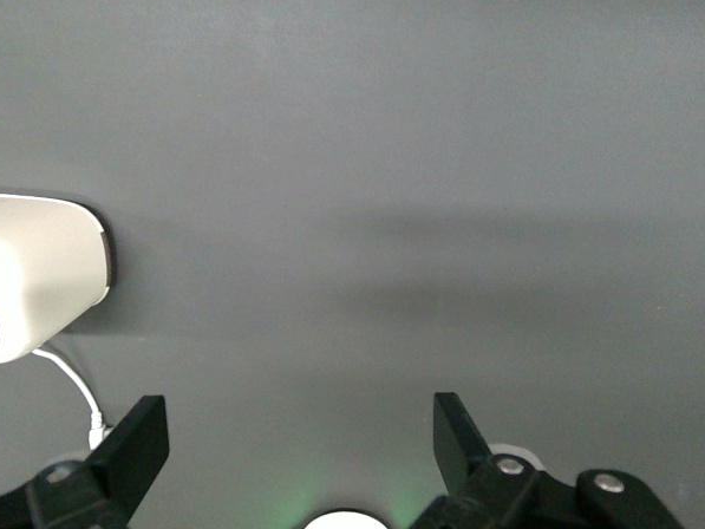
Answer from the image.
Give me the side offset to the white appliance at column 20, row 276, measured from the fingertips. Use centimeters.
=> 26.2 cm to the left.
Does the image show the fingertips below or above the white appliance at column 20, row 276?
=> Below.
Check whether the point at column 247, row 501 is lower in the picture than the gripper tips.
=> Yes.
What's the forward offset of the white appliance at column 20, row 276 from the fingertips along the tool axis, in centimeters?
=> Approx. 23.6 cm.
